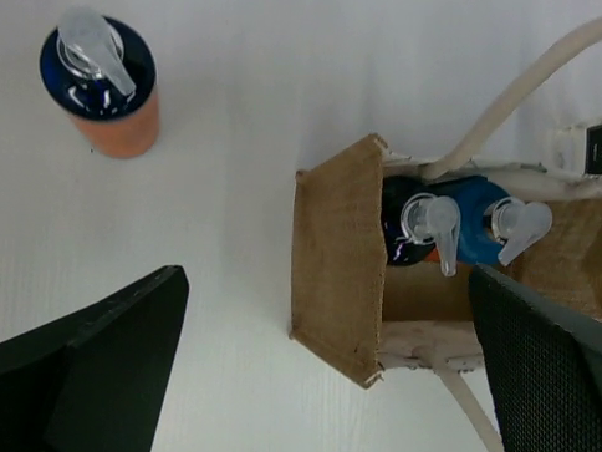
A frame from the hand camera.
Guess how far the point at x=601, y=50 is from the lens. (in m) Its depth is about 0.508 metres.
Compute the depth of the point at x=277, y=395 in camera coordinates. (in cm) The point at x=277, y=395 sits about 40.5 centimetres away.
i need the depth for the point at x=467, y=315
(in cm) Depth: 45.0 centimetres.
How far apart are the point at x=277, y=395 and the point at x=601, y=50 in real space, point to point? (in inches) Around 19.3 inches.
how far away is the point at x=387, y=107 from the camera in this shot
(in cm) Approximately 43.9 centimetres.
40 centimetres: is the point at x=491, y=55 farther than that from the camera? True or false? true
